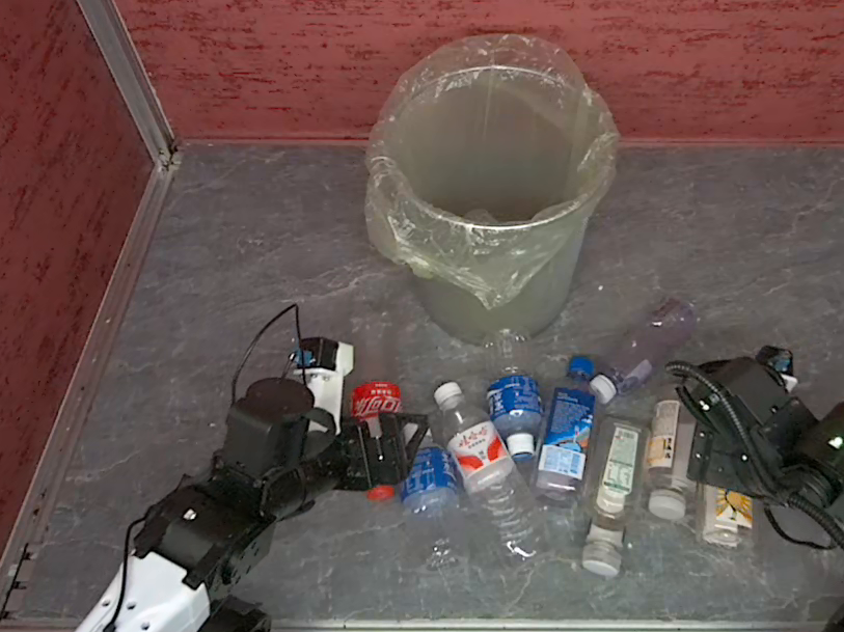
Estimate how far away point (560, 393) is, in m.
0.89
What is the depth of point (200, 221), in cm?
115.0
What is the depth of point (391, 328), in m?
1.01
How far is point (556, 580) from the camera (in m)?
0.82
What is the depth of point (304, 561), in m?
0.84
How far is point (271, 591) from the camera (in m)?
0.82
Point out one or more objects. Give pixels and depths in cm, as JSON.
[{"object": "white red Wahaha bottle", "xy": [478, 450], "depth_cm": 85.2}, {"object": "blue cap artesian bottle", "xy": [571, 413], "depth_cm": 87.8}, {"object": "clear purple tinted bottle", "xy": [670, 328], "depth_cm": 100.7}, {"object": "clear plastic bin liner", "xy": [485, 148], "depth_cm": 100.6}]
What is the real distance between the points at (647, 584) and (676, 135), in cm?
71.0
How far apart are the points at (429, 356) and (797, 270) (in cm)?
54.7
